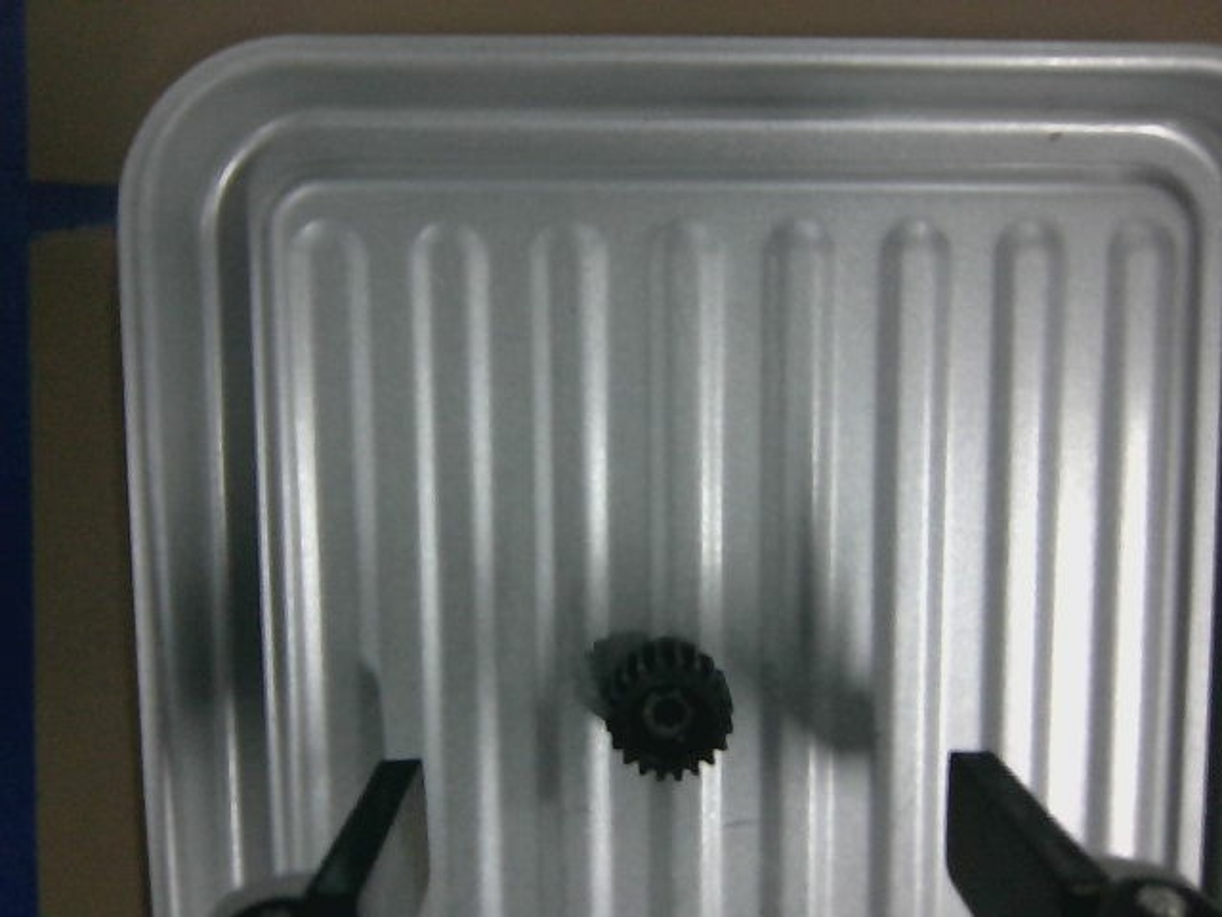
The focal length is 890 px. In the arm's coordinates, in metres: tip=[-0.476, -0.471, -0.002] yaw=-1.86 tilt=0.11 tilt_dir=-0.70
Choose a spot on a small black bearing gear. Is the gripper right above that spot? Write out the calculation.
Small black bearing gear: at (663, 709)
Going straight down, the gripper lands at: (678, 773)
Gap right in the image ~ -0.004 m
Gap up in the image ~ 0.016 m
Image right, in the arm's axes = (cos(yaw), sin(yaw)) = (cos(-1.86), sin(-1.86)) = (-0.285, -0.958)
Image up, in the arm's axes = (-sin(yaw), cos(yaw)) = (0.958, -0.285)
Move = gap right * image right + gap up * image up = -0.004 * (-0.285, -0.958) + 0.016 * (0.958, -0.285) = (0.016, -0.001) m
New position = tip + move = (-0.476, -0.471) + (0.016, -0.001) = (-0.460, -0.472) m
Length of the move = sqrt(0.016**2 + (-0.001)**2) = 0.016 m
Lined up (within 0.02 m)? 0.016 < 0.02, so yes
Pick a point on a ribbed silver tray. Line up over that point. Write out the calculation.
Ribbed silver tray: at (182, 383)
Going straight down, the gripper lands at: (678, 773)
Gap right in the image ~ -0.084 m
Gap up in the image ~ 0.072 m
Image right, in the arm's axes = (cos(yaw), sin(yaw)) = (cos(-1.86), sin(-1.86)) = (-0.285, -0.958)
Image up, in the arm's axes = (-sin(yaw), cos(yaw)) = (0.958, -0.285)
Move = gap right * image right + gap up * image up = -0.084 * (-0.285, -0.958) + 0.072 * (0.958, -0.285) = (0.093, 0.060) m
New position = tip + move = (-0.476, -0.471) + (0.093, 0.060) = (-0.383, -0.411) m
Length of the move = sqrt(0.093**2 + 0.060**2) = 0.111 m
Lined up already (within 0.02 m)? 0.111 >= 0.02, so no
